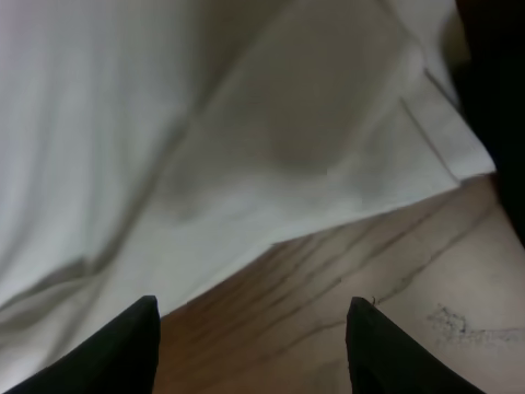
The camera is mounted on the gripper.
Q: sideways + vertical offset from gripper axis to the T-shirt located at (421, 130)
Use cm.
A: Right by 6 cm, up by 4 cm.
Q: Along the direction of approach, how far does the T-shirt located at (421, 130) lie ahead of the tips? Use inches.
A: 2 in.
